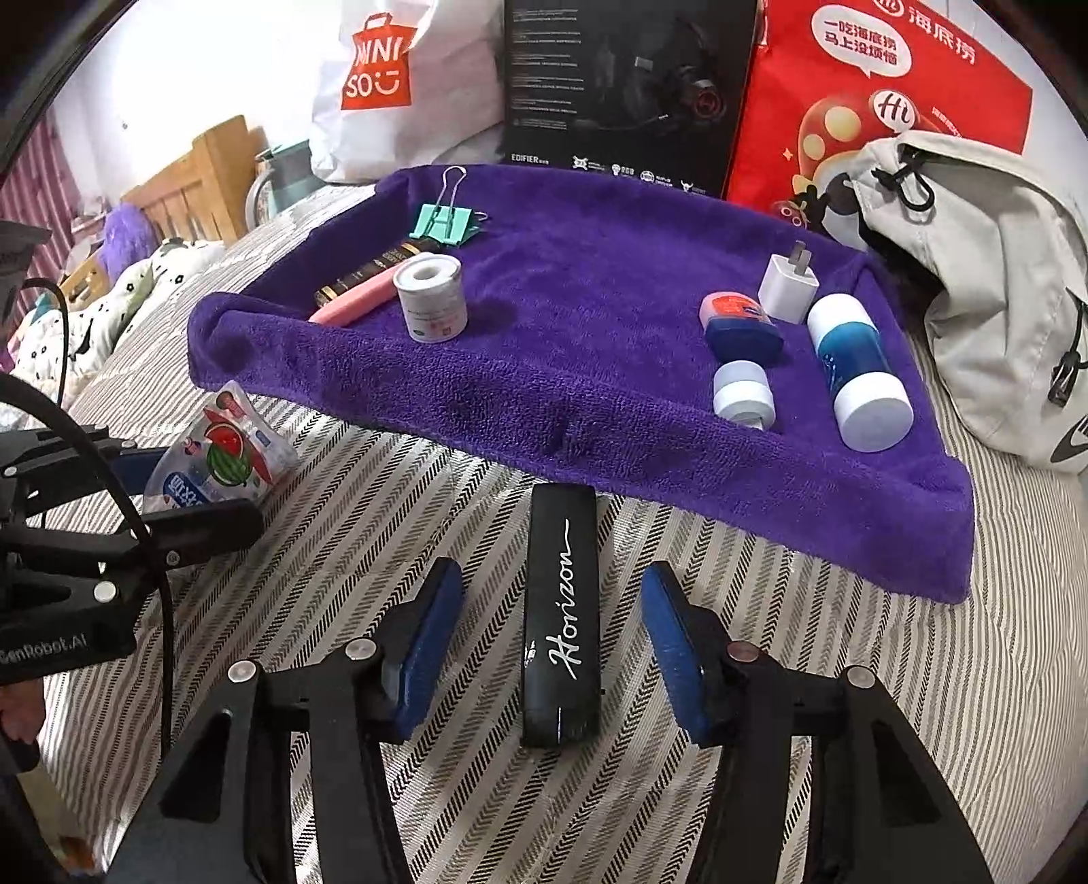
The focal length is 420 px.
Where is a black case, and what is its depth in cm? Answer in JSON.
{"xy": [561, 655], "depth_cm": 10.0}
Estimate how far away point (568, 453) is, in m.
0.131
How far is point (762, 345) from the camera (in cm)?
16.2
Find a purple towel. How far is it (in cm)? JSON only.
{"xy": [610, 338], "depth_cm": 17.9}
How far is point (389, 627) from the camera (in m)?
0.083
